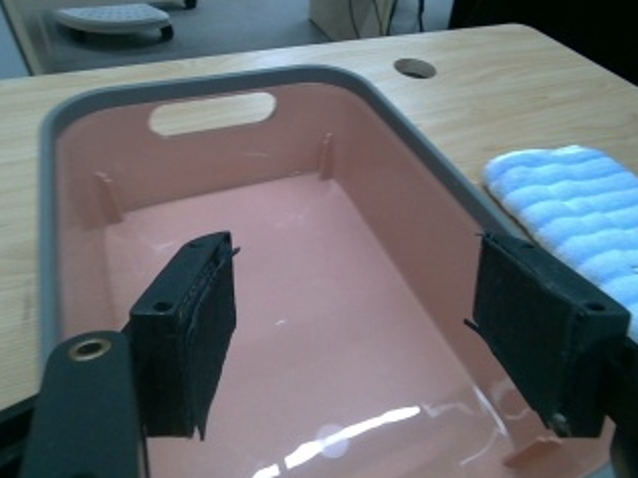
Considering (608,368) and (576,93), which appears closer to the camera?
(608,368)

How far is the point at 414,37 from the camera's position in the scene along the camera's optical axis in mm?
566

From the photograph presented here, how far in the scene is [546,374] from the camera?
76 mm

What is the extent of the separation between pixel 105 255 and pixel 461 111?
0.357m

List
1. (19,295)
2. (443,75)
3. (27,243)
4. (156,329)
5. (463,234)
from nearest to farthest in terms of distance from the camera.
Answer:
(156,329) → (463,234) → (19,295) → (27,243) → (443,75)

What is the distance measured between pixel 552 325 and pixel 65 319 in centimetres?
15.6

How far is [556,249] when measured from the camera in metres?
0.303

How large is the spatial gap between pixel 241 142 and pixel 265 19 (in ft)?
6.301

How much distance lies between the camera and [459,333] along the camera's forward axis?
0.246 metres

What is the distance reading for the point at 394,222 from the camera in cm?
28.3

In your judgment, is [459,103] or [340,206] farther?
[459,103]

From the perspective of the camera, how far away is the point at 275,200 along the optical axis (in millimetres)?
326

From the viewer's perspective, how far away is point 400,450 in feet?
0.701

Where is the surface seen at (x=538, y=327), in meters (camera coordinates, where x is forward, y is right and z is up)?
(0.079, 0.039, -0.016)

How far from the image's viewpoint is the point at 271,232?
0.304 meters

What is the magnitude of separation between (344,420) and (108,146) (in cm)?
21.2

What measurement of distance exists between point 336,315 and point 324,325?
0.034 ft

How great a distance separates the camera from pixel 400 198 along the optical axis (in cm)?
27.2

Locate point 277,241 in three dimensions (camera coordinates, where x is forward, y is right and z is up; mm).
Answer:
(300, -28, -1)

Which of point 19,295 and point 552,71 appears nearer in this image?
point 19,295

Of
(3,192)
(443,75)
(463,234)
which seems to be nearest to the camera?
(463,234)

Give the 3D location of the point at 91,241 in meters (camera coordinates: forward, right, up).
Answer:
(0.246, -0.130, -0.001)

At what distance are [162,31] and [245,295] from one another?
1825 millimetres
